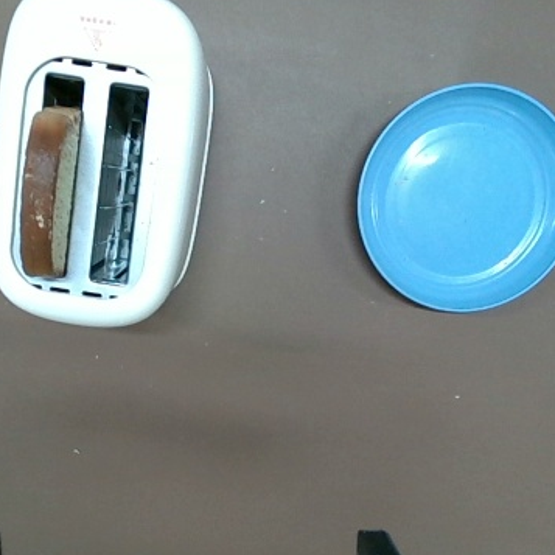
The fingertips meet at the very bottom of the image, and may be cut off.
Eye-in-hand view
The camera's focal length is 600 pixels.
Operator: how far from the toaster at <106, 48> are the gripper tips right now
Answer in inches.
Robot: I'd put it at 12.4 in.
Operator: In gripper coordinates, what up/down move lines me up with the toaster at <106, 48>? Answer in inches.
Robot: Shift 8.2 in up.
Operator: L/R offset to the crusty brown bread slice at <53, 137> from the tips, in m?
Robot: Something like 0.084 m to the left.
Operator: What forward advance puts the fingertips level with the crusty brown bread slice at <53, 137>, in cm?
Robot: 18.9 cm in the pointing direction.
